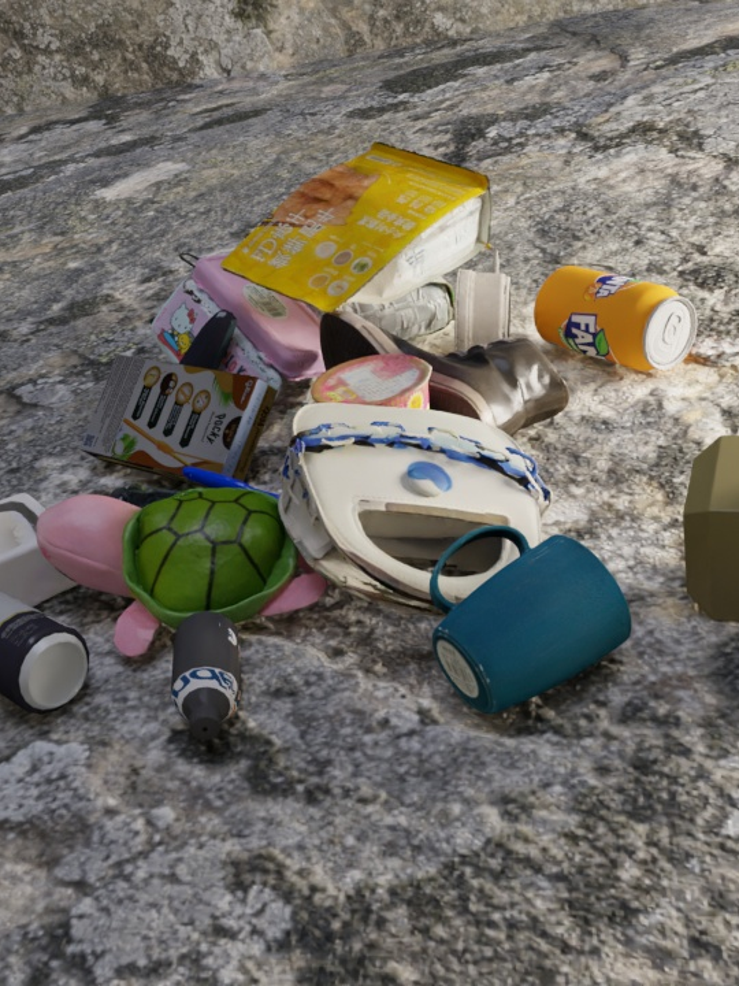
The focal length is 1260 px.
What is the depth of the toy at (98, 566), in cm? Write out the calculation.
Opposite edges: (44, 510), (310, 607)
Actual span ≈ 21.5 cm
Span in pixels = sqrt((310 - 44)^2 + (607 - 510)^2) = 283 px
Depth = focal length * actual span / span in pixels = 1260 * 21.5 / 283 = 95.7 cm
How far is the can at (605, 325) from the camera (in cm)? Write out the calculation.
Opposite edges: (535, 300), (695, 340)
Actual span ≈ 15.5 cm
Span in pixels = sqrt((695 - 535)^2 + (340 - 300)^2) = 165 px
Depth = focal length * actual span / span in pixels = 1260 * 15.5 / 165 = 118.4 cm
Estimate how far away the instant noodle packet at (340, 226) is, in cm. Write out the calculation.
Opposite edges: (266, 288), (477, 171)
Actual span ≈ 23.2 cm
Span in pixels = sqrt((477 - 266)^2 + (288 - 171)^2) = 241 px
Depth = focal length * actual span / span in pixels = 1260 * 23.2 / 241 = 121.3 cm
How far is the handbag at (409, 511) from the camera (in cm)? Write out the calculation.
Opposite edges: (279, 504), (549, 504)
Actual span ≈ 19.2 cm
Span in pixels = 549 - 279 = 270 px
Depth = focal length * actual span / span in pixels = 1260 * 19.2 / 270 = 89.6 cm
